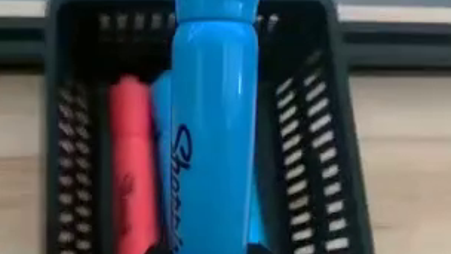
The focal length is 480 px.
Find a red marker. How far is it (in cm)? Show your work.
Pixel: (131, 170)
Opposite edges: (113, 180), (154, 179)
Size in the image = √((154 - 113)² + (180 - 179)²) = 41 px
Actual size ≈ 1.9 cm
Depth = focal length × actual size / size in the image = 480 × 1.9 / 41 = 22.2 cm
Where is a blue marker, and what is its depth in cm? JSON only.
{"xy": [211, 138], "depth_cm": 9.0}
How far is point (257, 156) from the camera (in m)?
0.230
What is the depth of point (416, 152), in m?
0.239
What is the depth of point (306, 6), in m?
0.194
